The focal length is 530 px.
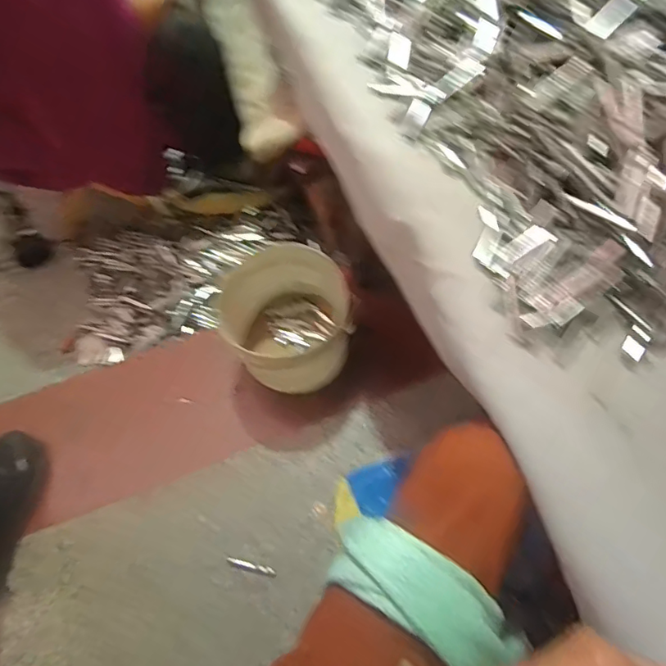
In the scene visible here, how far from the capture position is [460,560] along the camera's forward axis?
1.403 feet

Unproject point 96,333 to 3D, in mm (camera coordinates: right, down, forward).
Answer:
(-542, 1, 1215)

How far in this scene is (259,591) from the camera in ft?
2.78

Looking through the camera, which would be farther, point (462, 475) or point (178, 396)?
point (178, 396)

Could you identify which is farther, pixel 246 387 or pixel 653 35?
pixel 246 387

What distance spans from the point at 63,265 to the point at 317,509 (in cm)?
91.0

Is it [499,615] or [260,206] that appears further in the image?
[260,206]

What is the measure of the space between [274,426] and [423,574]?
59.9 cm

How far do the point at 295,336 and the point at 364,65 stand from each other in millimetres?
515

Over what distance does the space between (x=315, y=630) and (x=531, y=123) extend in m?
0.53

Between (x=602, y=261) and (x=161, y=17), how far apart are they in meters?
0.90

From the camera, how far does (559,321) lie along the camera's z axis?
482 mm

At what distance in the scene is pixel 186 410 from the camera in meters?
0.97

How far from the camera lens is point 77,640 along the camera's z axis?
0.84m

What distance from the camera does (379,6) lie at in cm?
69.2

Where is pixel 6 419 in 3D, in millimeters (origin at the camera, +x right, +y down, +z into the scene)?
(-629, 167, 1030)

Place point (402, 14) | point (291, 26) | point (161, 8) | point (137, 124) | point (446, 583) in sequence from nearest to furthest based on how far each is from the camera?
1. point (446, 583)
2. point (402, 14)
3. point (291, 26)
4. point (161, 8)
5. point (137, 124)

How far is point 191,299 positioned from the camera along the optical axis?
119.1 cm

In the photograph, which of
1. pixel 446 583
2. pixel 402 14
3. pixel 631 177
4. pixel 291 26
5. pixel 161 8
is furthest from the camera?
pixel 161 8

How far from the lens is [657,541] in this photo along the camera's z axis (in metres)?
0.39

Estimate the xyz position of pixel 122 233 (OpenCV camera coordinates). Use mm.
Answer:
(-527, -249, 1325)

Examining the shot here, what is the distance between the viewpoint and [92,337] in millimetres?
1213

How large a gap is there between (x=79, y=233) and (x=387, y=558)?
4.238 feet
